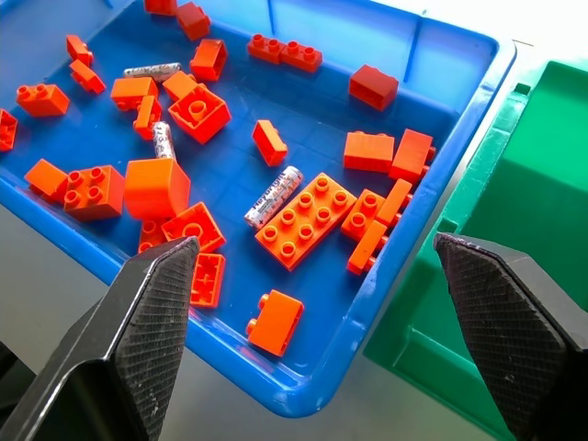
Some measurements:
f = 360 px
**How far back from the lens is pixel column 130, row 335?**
6.1 cm

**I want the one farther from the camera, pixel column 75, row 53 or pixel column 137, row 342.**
pixel column 75, row 53

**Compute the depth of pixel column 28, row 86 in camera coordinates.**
29.4 cm

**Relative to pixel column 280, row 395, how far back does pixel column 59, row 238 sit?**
4.3 cm

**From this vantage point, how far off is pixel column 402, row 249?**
15.8 cm

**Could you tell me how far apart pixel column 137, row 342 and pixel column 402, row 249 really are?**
12.2 cm

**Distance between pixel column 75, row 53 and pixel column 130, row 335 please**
32.3 cm

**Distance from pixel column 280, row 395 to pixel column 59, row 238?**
13.2 cm

